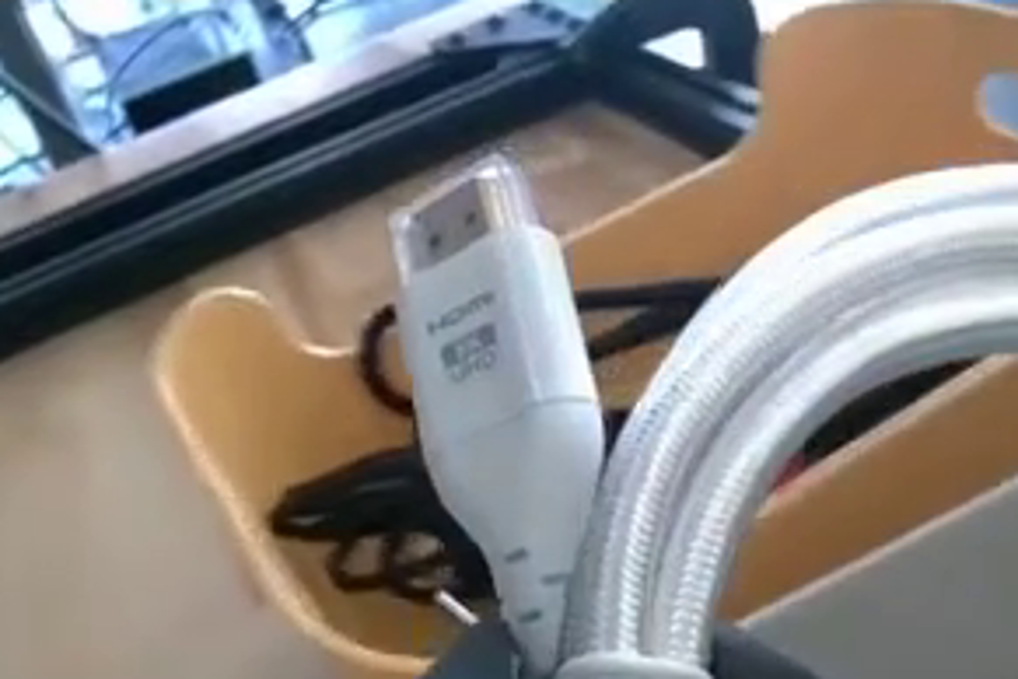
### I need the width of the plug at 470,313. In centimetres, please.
It's about 1.9 cm across.

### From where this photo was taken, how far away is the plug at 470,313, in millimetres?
Estimated at 118 mm.

